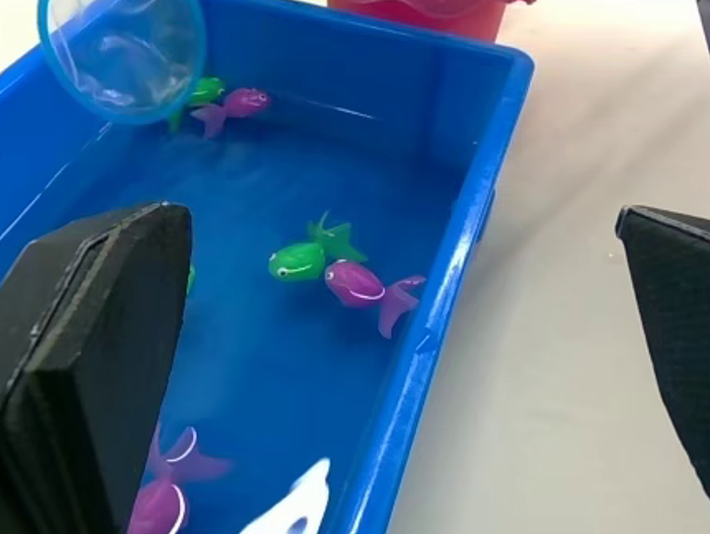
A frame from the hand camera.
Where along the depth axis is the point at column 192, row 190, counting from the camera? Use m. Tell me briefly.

Roughly 0.28 m.

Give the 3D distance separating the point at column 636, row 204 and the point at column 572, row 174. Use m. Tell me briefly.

They're about 0.03 m apart.

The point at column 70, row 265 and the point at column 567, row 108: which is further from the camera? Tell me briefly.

My answer is the point at column 567, row 108.

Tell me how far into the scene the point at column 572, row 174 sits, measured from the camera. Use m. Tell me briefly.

Depth: 0.33 m.

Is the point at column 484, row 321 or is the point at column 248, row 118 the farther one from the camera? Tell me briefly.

It would be the point at column 248, row 118.

